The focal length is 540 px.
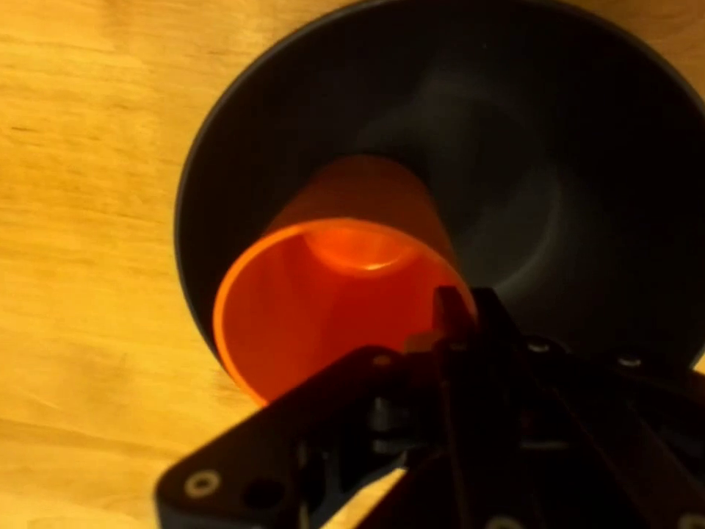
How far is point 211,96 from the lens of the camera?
8.56 inches

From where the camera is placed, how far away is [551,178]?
0.682 ft

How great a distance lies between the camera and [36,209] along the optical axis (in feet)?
0.846

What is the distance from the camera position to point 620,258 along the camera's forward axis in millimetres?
191

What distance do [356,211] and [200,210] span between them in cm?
6.8

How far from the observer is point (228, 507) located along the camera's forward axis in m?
0.081

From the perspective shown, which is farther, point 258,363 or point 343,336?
point 343,336

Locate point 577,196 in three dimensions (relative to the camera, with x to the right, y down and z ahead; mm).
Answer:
(86, -26, 203)

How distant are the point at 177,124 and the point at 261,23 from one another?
0.182 ft

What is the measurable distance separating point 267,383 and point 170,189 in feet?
0.365

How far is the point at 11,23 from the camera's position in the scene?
215 mm

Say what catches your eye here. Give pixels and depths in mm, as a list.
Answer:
- orange cup [338,294]: 225 mm
- black bowl [575,192]: 203 mm

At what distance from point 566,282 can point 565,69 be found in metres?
0.087

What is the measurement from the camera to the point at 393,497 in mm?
85

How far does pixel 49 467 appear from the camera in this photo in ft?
1.187

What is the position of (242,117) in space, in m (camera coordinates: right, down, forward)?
(-0.035, -0.048, 0.175)

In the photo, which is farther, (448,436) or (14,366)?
(14,366)

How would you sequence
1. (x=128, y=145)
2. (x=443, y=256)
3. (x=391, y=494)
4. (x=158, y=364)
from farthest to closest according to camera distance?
(x=158, y=364)
(x=128, y=145)
(x=443, y=256)
(x=391, y=494)
